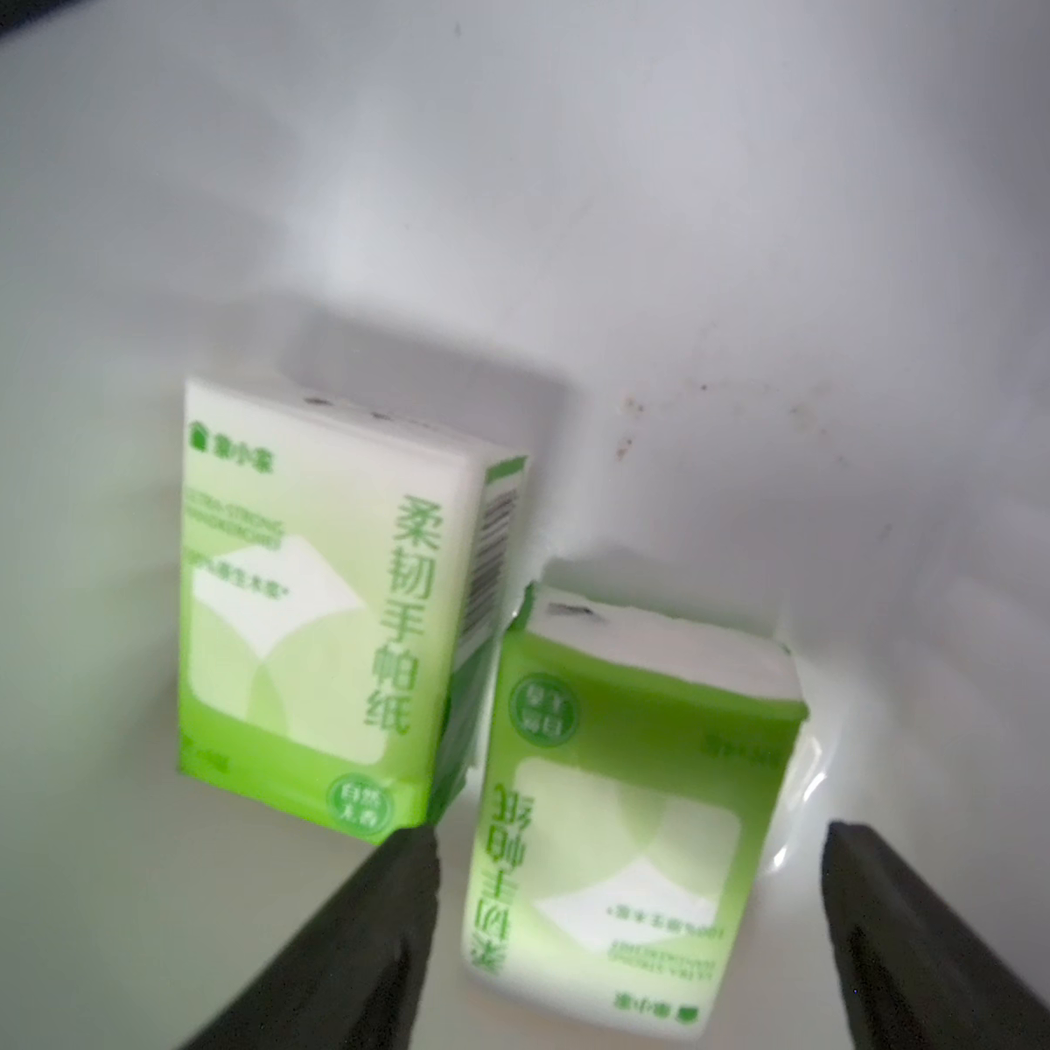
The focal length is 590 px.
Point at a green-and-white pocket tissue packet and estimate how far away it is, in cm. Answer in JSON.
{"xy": [647, 712], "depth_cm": 10.0}
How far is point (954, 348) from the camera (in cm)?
11.5
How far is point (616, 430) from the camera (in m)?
0.121
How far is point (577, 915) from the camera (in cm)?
10.9
